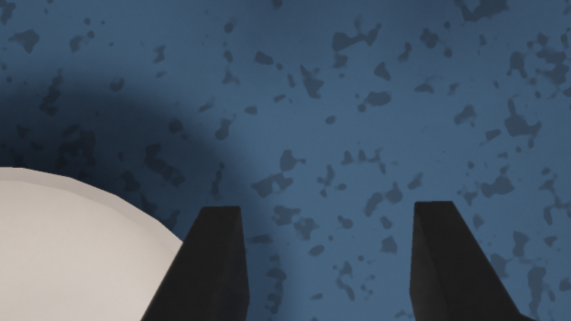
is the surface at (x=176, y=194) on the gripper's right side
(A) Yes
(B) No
B
